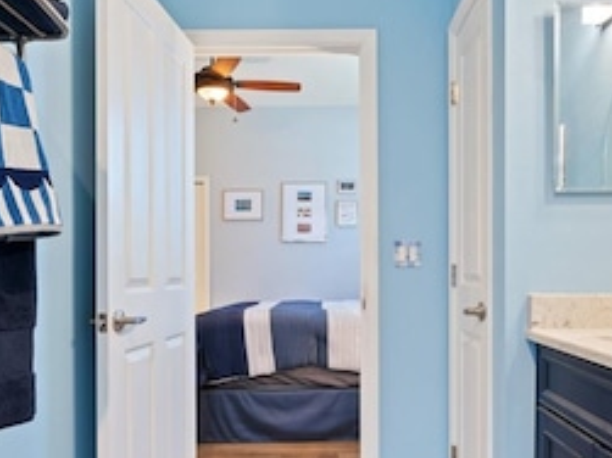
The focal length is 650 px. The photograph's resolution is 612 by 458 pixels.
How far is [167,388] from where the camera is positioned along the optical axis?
2.37 m

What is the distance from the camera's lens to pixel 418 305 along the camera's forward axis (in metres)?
2.82

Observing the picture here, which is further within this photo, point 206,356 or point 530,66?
point 206,356

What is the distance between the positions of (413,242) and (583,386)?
50.5 inches

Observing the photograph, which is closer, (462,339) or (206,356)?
(462,339)

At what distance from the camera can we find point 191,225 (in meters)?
2.70

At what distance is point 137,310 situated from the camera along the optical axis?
210 centimetres

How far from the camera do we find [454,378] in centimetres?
268

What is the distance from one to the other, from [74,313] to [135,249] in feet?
0.97

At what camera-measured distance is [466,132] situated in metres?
2.53

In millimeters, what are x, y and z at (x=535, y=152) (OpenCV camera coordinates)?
(692, -226, 1987)

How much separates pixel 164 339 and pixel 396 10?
172 cm

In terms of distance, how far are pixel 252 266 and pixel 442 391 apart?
152 inches

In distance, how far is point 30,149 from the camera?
4.26 ft

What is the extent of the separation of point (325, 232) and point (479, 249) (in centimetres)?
420

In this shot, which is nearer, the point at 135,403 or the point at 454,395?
the point at 135,403

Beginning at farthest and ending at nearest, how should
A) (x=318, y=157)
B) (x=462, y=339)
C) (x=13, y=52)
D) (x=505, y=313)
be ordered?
(x=318, y=157), (x=462, y=339), (x=505, y=313), (x=13, y=52)

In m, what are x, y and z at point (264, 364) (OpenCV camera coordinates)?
(-0.25, 0.82, 3.83)

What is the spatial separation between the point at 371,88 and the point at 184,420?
1.60 m

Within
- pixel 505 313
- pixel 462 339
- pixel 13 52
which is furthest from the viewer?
pixel 462 339

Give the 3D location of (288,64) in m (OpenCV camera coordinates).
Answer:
(-0.14, -1.31, 5.28)

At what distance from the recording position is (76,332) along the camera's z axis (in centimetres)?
194

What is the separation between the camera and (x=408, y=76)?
9.43ft
